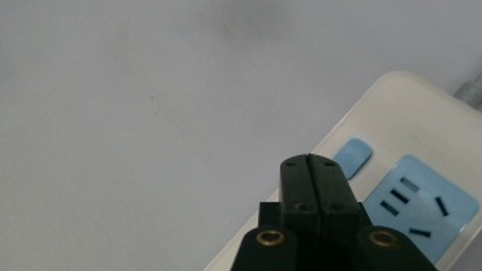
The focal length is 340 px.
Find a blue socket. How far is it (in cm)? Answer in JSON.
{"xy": [420, 202], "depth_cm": 13.2}
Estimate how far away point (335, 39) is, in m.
0.194
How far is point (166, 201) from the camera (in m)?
0.184
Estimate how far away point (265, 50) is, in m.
0.203
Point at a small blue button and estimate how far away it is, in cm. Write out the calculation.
Position in the image: (356, 157)
Edge pixels: (342, 148), (362, 165)
Apparent size = sqrt((362 - 342)^2 + (165 - 148)^2) = 26 px
Physical size: about 1.1 cm
Distance from the camera = focal length * physical size / apparent size = 340 * 1.1 / 26 = 14.4 cm
